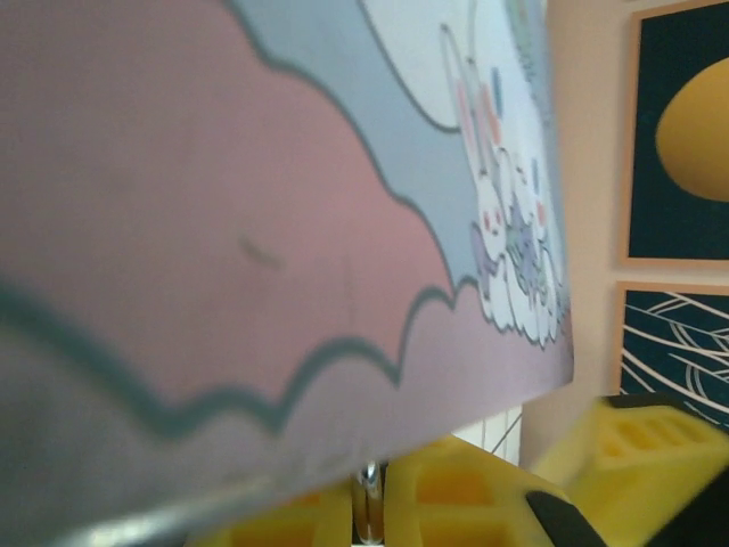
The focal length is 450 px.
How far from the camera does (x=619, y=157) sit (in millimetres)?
583

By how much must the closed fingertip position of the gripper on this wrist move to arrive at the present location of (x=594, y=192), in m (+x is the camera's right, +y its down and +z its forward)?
(0.307, -0.146, 0.502)

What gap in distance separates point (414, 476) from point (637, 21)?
714mm

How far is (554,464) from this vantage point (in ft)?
0.420

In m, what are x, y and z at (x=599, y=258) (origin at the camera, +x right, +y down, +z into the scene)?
(0.313, -0.024, 0.591)

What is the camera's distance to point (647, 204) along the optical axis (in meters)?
0.569

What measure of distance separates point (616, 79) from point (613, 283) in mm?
268

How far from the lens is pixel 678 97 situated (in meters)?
0.556

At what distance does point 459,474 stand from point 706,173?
63.7 cm

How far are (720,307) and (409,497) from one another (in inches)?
24.78

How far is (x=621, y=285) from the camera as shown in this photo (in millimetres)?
579

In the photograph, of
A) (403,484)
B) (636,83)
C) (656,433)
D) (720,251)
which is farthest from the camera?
(636,83)

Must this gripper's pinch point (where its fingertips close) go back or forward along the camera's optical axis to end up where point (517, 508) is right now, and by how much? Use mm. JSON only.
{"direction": "back", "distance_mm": 34}

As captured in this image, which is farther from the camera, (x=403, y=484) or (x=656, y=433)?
(x=656, y=433)

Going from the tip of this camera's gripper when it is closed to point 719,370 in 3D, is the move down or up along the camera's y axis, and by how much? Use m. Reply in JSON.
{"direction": "down", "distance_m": 0.079}

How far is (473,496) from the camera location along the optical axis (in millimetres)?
69

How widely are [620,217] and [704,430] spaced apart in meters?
0.517

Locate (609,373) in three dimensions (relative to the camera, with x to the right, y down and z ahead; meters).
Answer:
(0.323, 0.127, 0.583)

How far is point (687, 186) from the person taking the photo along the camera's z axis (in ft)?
1.802

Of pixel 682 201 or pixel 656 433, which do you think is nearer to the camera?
pixel 656 433

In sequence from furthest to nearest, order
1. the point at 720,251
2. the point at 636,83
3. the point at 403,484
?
the point at 636,83 > the point at 720,251 > the point at 403,484

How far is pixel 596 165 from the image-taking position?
59.5 centimetres

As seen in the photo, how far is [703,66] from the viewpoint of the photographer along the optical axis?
54.4cm

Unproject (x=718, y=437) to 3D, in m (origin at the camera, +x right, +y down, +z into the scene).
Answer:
(0.107, 0.048, 0.134)

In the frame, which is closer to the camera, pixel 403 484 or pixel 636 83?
pixel 403 484

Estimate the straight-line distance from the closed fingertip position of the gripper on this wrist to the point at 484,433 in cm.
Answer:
36.4

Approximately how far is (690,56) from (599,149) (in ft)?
0.470
